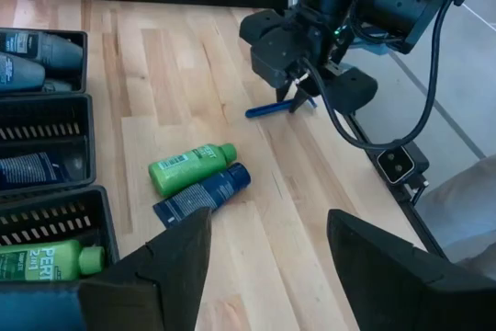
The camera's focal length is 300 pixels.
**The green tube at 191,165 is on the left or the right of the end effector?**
left

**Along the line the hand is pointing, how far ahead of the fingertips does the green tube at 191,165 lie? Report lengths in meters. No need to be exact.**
approx. 0.20 m

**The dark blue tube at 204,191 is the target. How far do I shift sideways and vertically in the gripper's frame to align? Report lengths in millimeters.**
left: 52 mm; down: 75 mm

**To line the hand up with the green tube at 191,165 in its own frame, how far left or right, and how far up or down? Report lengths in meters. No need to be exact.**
left: 0.07 m; down: 0.05 m

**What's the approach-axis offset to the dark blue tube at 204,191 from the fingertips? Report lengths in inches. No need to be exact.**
approx. 8 in

